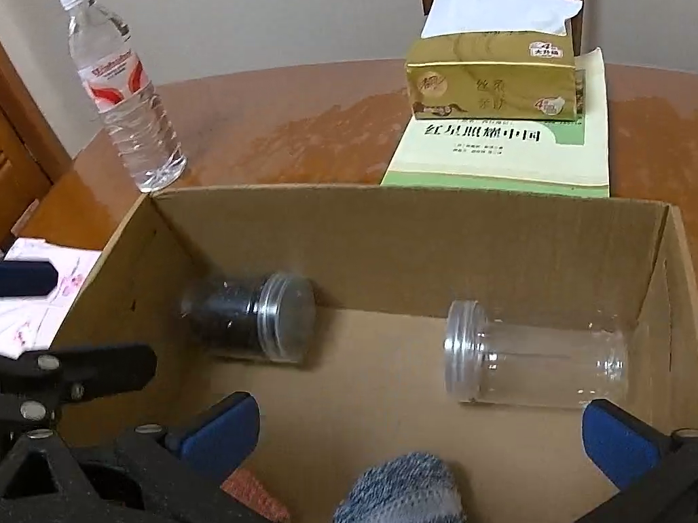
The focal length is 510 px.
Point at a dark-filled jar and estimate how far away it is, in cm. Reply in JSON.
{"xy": [246, 317], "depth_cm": 27.4}
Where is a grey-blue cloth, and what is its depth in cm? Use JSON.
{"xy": [402, 493], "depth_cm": 20.9}
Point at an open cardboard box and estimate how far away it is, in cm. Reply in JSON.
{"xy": [412, 224], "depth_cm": 24.6}
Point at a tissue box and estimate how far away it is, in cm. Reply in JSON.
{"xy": [495, 79], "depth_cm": 35.9}
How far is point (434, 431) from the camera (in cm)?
26.8
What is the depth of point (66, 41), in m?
1.302
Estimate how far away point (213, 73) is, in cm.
134.3
